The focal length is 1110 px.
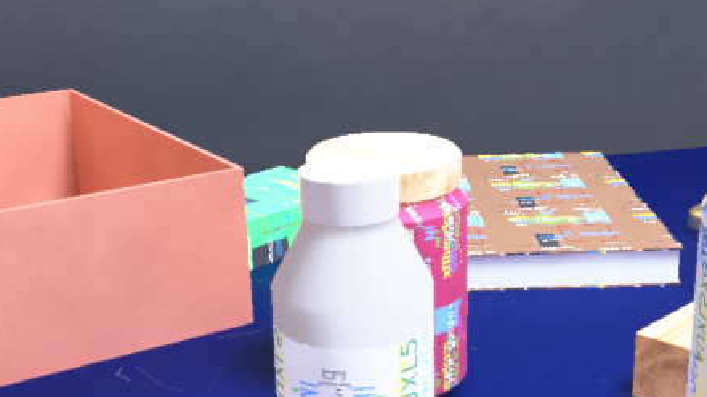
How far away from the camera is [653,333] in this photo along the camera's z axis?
1.417 feet

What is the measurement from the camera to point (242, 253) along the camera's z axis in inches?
20.19

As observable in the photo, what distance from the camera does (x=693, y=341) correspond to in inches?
12.84

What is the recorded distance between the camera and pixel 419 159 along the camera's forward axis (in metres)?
0.417

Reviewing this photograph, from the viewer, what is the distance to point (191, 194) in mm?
492

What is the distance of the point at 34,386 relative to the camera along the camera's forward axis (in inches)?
18.26
